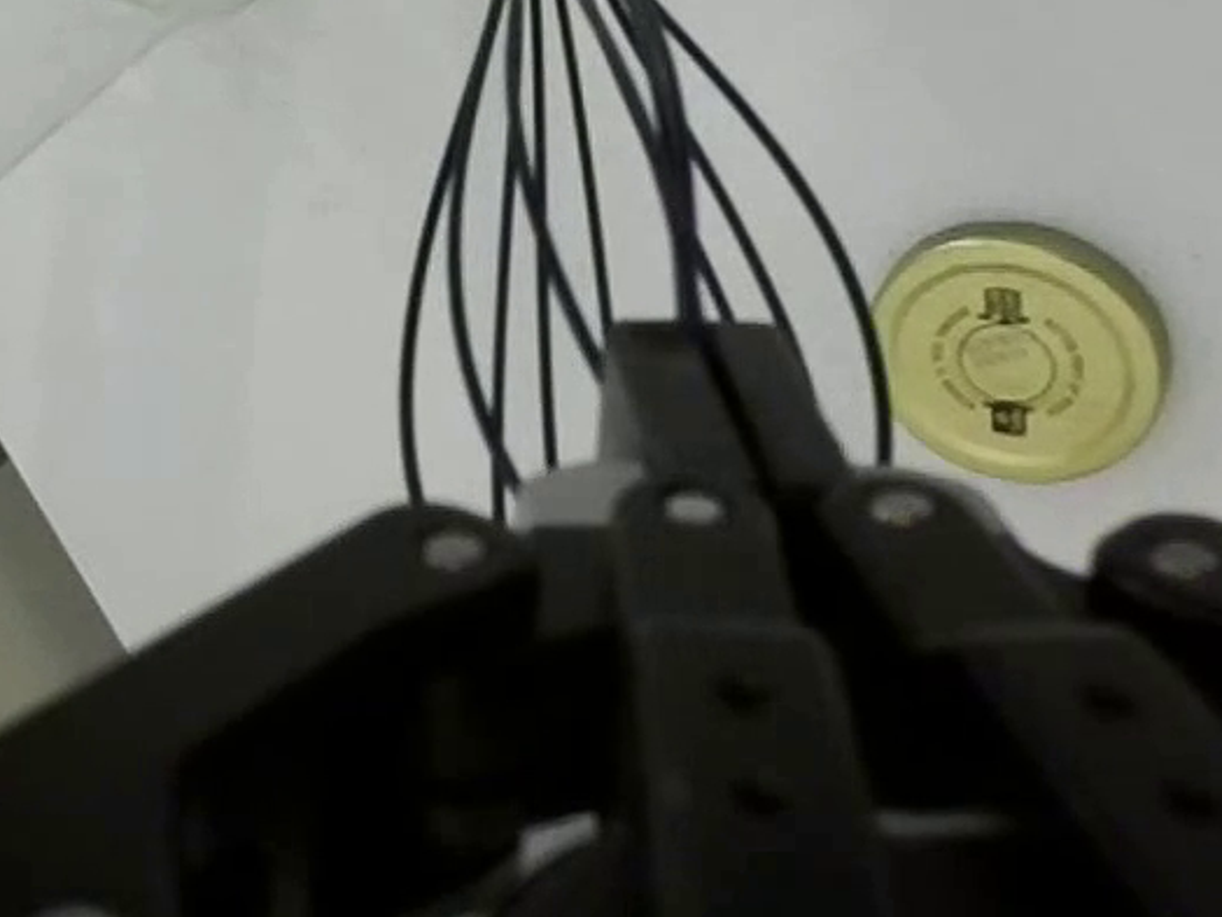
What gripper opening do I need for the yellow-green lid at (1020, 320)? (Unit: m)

0.062 m

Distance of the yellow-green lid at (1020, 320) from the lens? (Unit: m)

0.397 m

